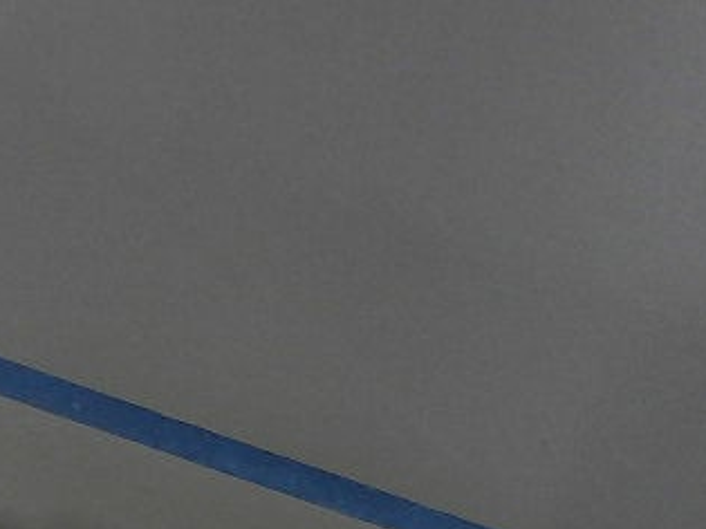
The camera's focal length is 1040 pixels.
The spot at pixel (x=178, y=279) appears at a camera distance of 30 centimeters.
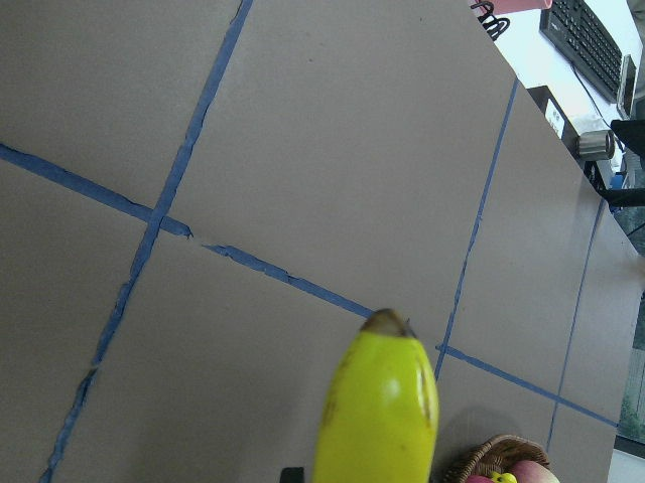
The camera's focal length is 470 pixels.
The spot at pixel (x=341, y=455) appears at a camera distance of 21 centimeters.
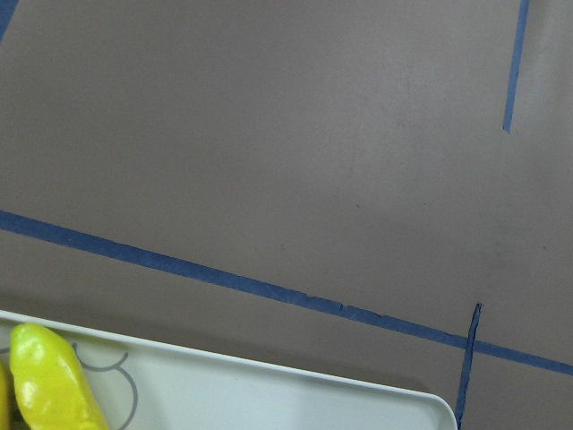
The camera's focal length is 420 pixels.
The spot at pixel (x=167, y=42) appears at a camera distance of 27 centimeters.
